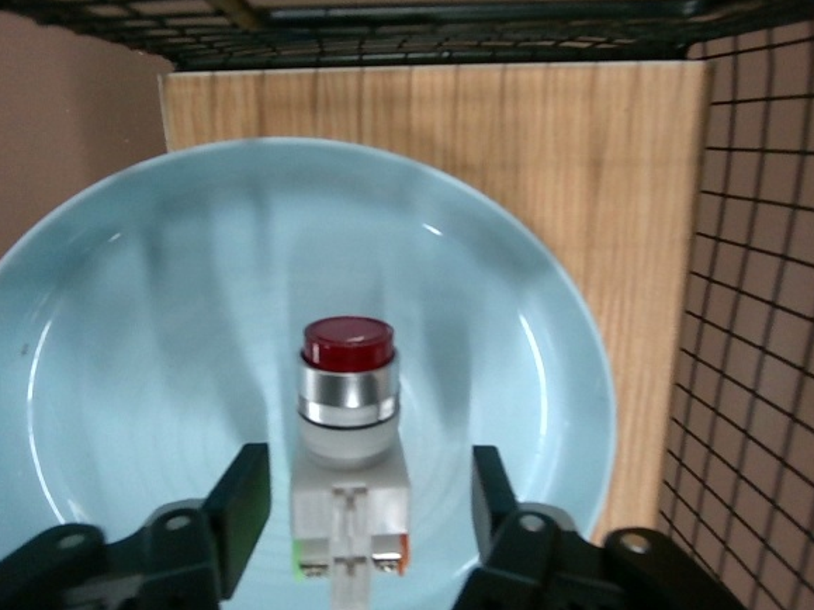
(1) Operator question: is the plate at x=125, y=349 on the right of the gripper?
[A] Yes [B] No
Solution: B
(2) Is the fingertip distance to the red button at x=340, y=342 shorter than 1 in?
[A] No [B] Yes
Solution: A
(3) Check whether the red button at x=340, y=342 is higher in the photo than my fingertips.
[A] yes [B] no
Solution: A
